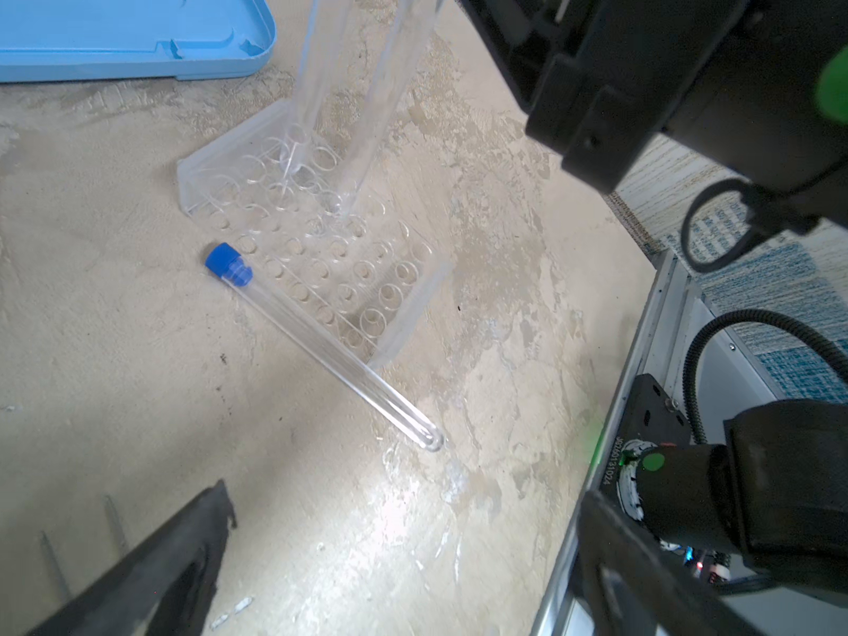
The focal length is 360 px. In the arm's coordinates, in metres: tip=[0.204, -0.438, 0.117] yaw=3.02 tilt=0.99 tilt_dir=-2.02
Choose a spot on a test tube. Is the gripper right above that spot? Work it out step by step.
Test tube: pixel (305, 94)
Spot straight below the gripper: (307, 502)
Offset right in the picture ~ -0.033 m
Offset up in the picture ~ 0.242 m
Picture right, in the arm's axes = (cos(yaw), sin(yaw)) = (cos(3.02), sin(3.02)) = (-0.993, 0.121)
Picture up, in the arm's axes = (-sin(yaw), cos(yaw)) = (-0.121, -0.993)
Move = offset right * picture right + offset up * picture up = -0.033 * (-0.993, 0.121) + 0.242 * (-0.121, -0.993) = (0.003, -0.244) m
Target = tip + move = (0.204, -0.438) + (0.003, -0.244) = (0.207, -0.682) m
Distance to move = sqrt(0.003**2 + (-0.244)**2) = 0.244 m
Lined up (within 0.02 m)? 0.244 >= 0.02, so no
